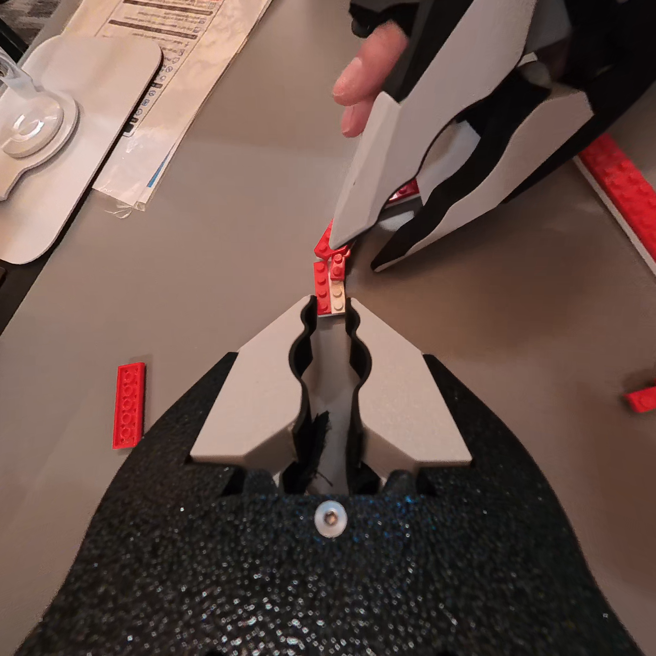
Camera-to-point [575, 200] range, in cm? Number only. 14.8
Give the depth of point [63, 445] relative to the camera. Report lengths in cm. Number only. 17.0
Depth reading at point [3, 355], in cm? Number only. 19.6
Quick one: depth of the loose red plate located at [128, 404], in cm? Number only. 16.5
